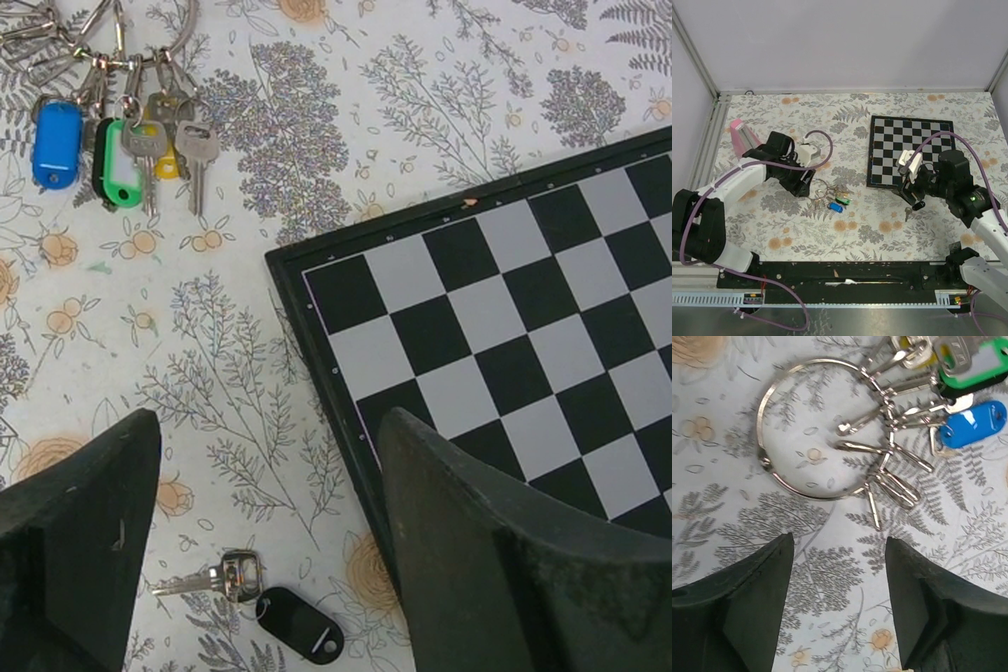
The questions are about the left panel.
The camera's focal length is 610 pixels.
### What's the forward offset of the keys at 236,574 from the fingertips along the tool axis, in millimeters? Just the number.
24

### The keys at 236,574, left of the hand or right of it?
left

